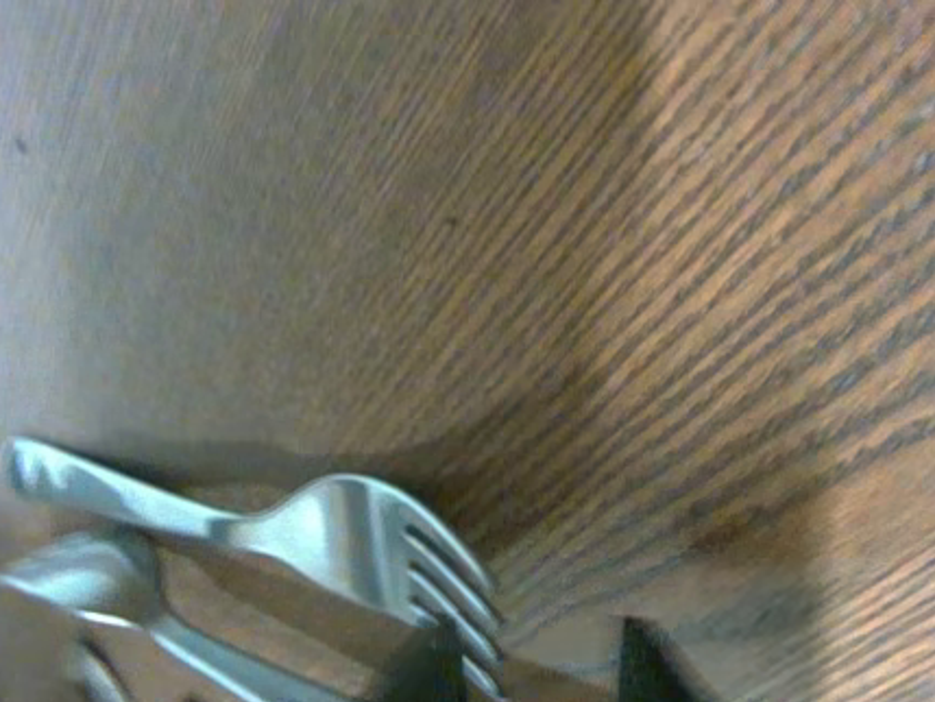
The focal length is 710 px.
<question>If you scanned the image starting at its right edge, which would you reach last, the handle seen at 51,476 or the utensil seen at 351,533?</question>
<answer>the handle</answer>
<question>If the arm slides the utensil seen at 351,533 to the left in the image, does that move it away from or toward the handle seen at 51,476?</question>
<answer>toward</answer>
